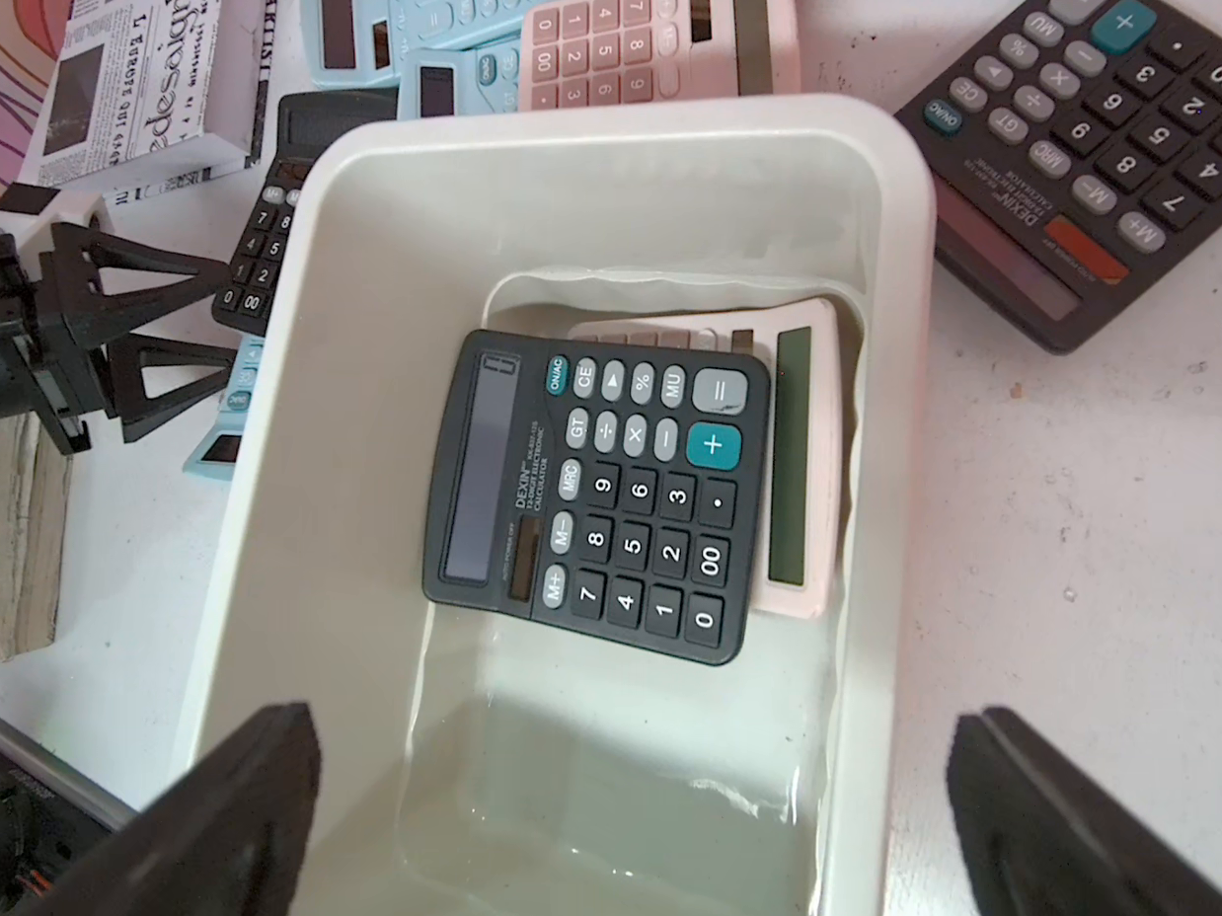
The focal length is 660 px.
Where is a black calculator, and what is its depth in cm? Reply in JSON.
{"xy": [595, 488], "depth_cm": 28.8}
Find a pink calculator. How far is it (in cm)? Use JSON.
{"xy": [694, 36], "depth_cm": 33.9}
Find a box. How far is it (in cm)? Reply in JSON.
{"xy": [575, 797], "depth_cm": 31.2}
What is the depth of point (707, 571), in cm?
27.0
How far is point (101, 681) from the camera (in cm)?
43.4
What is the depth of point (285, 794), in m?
0.09
